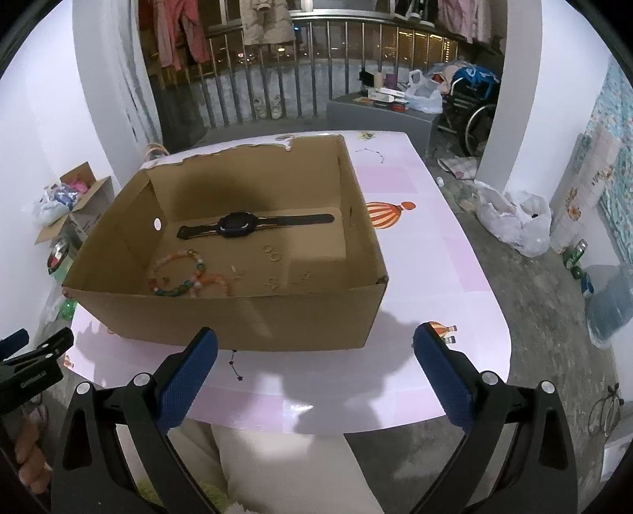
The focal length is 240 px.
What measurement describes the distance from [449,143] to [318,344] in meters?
1.84

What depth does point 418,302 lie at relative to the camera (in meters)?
0.25

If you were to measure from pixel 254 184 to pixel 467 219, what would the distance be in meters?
1.12

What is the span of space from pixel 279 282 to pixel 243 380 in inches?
4.61

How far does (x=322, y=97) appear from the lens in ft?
6.15

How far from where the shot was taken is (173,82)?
1542 millimetres

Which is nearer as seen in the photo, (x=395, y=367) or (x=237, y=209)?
(x=395, y=367)

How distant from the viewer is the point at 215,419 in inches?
7.04

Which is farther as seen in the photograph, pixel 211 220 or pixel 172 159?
pixel 172 159

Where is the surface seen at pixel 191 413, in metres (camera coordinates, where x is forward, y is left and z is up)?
(0.180, 0.119, -0.147)

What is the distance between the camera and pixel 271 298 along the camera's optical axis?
13.5 cm

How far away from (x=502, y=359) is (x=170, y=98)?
9.002ft

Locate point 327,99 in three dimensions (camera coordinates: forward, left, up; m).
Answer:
(1.884, -0.125, 1.501)

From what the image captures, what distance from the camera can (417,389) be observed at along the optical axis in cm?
19.0

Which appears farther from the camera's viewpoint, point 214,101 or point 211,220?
point 214,101

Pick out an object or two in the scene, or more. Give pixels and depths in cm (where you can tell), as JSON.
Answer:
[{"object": "pink balloon-print table", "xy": [415, 284], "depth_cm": 26.3}, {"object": "railing", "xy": [300, 91], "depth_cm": 182.8}, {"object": "black watch", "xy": [237, 226], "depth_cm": 32.1}, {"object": "orange bead bracelet", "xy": [215, 281]}, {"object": "brown cardboard box", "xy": [237, 320], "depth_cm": 15.7}, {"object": "wheelchair", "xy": [474, 102], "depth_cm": 104.8}]

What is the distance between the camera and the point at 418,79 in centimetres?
89.3

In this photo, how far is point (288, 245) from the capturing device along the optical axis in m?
0.31
